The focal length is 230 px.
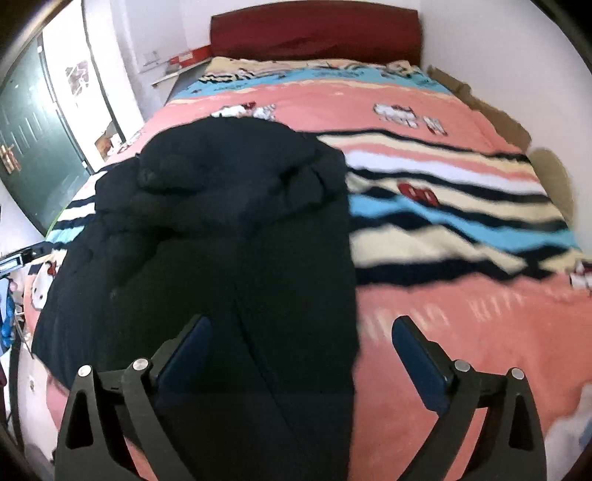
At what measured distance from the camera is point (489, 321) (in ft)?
0.601

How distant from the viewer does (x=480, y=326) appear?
0.600ft

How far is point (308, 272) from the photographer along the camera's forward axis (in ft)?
0.699

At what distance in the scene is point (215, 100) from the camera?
30.19 inches

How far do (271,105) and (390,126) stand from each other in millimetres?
401

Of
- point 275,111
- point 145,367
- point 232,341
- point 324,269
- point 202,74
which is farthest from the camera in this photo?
point 202,74

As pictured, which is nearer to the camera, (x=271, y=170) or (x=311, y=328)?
(x=311, y=328)

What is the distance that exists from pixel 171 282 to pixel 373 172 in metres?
0.372

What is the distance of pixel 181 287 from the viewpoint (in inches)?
7.98

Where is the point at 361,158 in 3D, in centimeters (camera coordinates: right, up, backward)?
(12.1, 18.8, -41.8)

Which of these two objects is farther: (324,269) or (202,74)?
(202,74)

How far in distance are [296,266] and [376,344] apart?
105 millimetres

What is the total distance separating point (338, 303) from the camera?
0.189 meters

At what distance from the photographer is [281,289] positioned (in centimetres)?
20.2

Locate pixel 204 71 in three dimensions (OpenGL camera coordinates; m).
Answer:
(-0.707, 1.322, -1.159)

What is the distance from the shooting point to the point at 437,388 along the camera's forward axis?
0.199 feet

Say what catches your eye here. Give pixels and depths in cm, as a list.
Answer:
- striped pink bed cover (463, 296): 21.1 cm
- dark navy padded jacket (237, 236): 26.6 cm

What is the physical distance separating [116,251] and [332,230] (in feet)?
0.985
